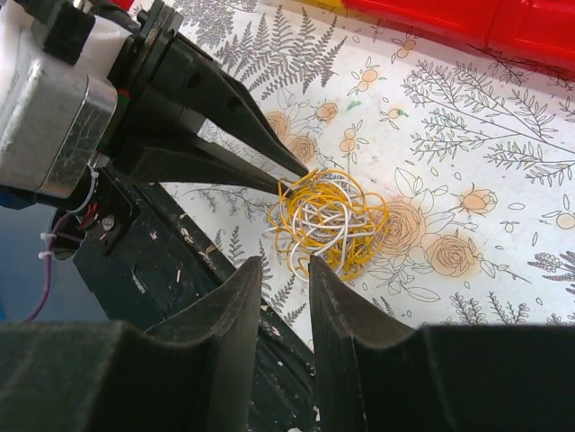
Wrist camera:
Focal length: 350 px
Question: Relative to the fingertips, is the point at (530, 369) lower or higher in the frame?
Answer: lower

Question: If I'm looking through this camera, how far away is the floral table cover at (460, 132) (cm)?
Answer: around 24.1 cm

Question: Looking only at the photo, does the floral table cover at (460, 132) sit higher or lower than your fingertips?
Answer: higher

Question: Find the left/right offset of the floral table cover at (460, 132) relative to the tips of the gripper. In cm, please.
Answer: right: 12.0 cm

